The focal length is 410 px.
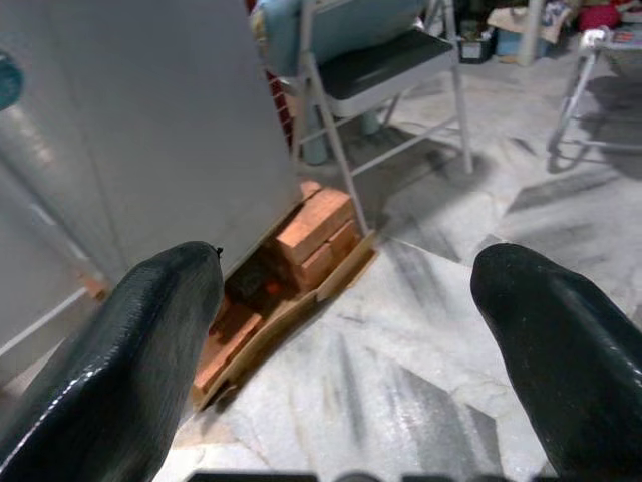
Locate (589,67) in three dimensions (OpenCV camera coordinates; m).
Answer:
(0.693, -0.449, 1.059)

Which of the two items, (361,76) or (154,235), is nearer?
(154,235)

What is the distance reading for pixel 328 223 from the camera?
0.963 meters

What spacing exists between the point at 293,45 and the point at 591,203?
0.859 m

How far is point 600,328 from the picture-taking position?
2.49 inches

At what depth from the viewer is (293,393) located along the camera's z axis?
34.68 inches

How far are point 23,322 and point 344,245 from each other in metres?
0.830

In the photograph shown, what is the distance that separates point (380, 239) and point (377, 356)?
1.147 ft

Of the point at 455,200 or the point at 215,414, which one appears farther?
the point at 455,200

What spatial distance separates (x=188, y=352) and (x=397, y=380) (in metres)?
0.845

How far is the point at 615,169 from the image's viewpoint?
45.05 inches

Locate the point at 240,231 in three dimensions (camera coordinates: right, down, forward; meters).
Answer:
(-0.170, -0.019, 0.845)

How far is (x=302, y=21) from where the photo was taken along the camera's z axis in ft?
2.728

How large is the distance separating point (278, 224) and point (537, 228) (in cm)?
66.5

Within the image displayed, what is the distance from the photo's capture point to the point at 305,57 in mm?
889

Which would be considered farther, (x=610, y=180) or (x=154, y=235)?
(x=610, y=180)

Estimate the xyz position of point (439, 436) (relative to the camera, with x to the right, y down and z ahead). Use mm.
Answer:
(222, 370, 774)

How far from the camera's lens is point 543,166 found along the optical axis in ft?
3.969

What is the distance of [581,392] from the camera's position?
6.5cm

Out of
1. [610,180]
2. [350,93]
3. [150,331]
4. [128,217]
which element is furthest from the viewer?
[610,180]

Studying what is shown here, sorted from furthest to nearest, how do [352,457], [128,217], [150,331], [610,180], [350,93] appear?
[610,180] > [350,93] > [352,457] > [128,217] > [150,331]

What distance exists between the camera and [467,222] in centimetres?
111.2

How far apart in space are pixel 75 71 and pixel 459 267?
86.7cm
